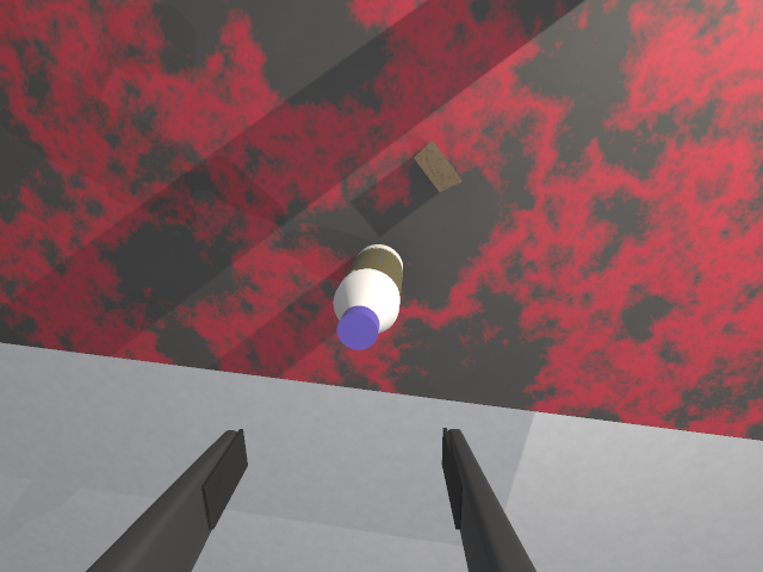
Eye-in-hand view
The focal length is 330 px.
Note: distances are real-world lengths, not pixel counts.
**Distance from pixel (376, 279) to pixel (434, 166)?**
13.1 cm.

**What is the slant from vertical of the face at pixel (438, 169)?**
24 degrees.

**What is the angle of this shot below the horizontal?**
69 degrees.

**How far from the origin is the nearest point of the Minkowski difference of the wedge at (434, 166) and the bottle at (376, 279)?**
7.8 cm.

